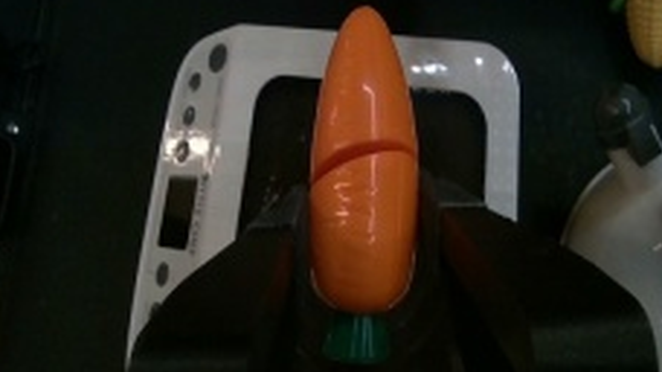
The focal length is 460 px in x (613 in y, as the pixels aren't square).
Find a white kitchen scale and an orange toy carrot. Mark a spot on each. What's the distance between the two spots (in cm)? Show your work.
White kitchen scale: at (204, 155), depth ≈ 24.1 cm
Orange toy carrot: at (364, 152), depth ≈ 13.5 cm
Gap in the image plane ≈ 7.9 cm
Depth gap = 24.1 − 13.5 = 10.6 cm
Distance = √(gap in the image plane² + depth gap²) = √(7.9² + 10.6²) = 13.2 cm
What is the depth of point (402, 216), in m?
0.13
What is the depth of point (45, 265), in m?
0.26
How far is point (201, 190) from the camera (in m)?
0.23
